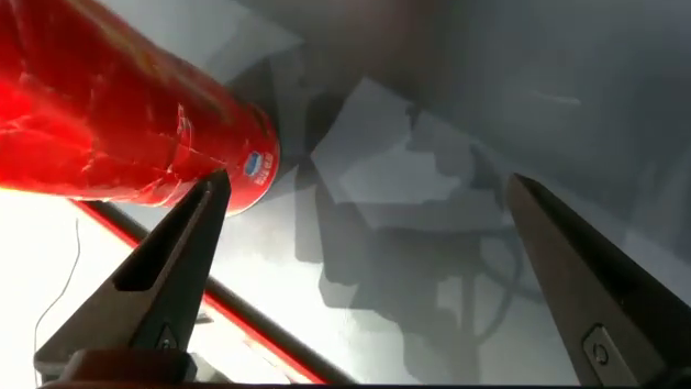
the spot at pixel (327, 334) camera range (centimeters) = 20.5
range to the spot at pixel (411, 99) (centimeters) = 22.6
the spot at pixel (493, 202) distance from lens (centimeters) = 21.2
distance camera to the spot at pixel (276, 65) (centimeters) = 23.5
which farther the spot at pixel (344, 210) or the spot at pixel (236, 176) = spot at pixel (344, 210)
